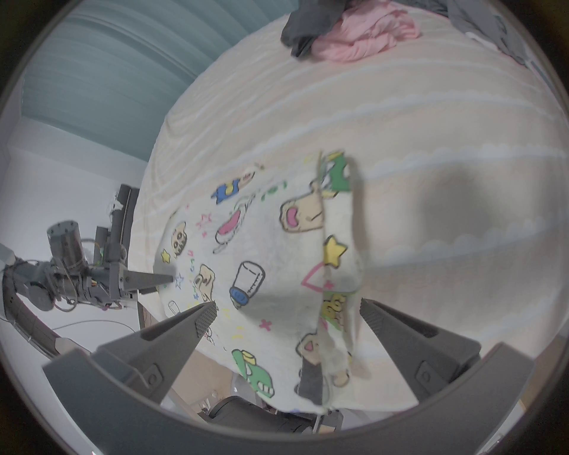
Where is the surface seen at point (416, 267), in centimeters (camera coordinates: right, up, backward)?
(10.3, -3.1, -9.4)

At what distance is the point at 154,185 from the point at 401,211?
73.7cm

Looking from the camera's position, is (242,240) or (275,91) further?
(275,91)

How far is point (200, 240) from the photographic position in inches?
6.08

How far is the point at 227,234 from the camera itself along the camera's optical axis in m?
0.14

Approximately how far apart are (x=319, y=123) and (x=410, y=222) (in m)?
0.14

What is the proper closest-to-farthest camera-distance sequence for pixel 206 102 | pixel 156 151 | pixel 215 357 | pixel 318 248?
pixel 318 248
pixel 215 357
pixel 206 102
pixel 156 151

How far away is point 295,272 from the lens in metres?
0.09

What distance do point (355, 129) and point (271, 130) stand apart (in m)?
0.12

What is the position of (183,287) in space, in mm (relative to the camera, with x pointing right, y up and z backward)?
(-130, -76, -168)

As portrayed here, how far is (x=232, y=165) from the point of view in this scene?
223 mm

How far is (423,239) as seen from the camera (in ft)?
0.31

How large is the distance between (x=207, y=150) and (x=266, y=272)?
1.002 ft

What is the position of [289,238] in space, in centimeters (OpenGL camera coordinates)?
(0.3, -0.7, -10.2)

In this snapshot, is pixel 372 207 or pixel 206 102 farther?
pixel 206 102

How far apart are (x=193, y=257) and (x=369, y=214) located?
183 mm

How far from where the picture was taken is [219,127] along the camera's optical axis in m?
0.28

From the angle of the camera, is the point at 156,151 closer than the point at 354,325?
No

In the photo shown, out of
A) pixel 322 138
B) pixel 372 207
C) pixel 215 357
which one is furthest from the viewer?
pixel 215 357

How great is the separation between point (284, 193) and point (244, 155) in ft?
0.47

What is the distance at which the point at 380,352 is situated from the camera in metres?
0.09

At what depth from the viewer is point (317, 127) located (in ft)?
0.52

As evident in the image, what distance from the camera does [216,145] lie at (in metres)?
0.27
